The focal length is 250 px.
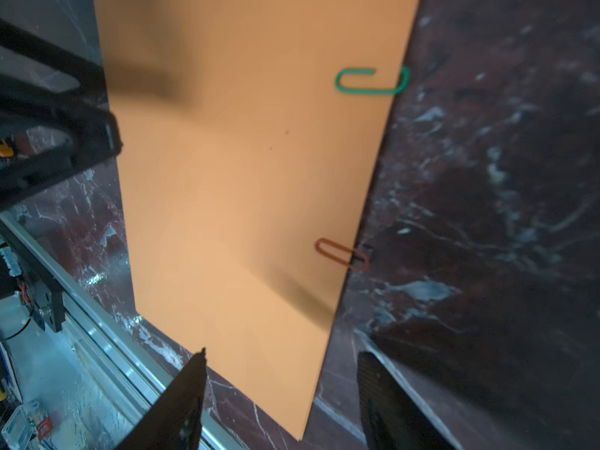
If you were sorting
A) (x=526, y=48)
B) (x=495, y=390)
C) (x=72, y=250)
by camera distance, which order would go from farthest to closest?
(x=72, y=250), (x=495, y=390), (x=526, y=48)

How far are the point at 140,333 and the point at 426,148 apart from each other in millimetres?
238

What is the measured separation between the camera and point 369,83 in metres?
0.081

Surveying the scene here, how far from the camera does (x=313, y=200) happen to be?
10.1 centimetres

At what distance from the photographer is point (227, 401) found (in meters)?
0.170

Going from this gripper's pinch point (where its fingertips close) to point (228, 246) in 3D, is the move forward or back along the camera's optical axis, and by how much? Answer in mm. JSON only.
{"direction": "forward", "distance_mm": 32}

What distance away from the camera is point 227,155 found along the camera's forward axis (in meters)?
0.113

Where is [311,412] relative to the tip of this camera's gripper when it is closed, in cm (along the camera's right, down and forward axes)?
(1.3, 4.2, 3.9)

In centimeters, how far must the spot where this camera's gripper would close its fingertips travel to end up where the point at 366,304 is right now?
4.0

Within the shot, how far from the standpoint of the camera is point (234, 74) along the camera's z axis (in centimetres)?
10.0

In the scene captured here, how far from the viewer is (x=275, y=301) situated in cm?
12.4

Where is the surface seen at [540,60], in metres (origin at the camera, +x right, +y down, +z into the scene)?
(0.058, -0.037, 0.065)

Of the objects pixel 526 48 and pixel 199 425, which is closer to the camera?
pixel 526 48

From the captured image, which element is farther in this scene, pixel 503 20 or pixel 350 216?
pixel 350 216

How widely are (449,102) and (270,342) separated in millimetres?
123

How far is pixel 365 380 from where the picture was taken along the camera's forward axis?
0.100 m

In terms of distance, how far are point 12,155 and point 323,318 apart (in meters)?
0.317

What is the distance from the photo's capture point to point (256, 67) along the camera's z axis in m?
0.096

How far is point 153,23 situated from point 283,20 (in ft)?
0.226

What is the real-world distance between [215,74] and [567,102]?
4.40 inches

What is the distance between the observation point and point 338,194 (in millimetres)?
96

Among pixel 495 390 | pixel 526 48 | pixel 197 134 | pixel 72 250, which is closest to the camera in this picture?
pixel 526 48

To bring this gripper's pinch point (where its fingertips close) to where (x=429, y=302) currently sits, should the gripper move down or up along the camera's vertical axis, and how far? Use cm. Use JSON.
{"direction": "up", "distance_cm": 2.4}

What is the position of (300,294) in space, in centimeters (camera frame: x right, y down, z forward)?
(0.0, 3.0, 11.7)

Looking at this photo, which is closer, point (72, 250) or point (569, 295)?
point (569, 295)

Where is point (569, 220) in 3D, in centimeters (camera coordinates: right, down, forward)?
(7.0, -0.1, 7.2)

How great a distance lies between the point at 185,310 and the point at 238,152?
10.9 cm
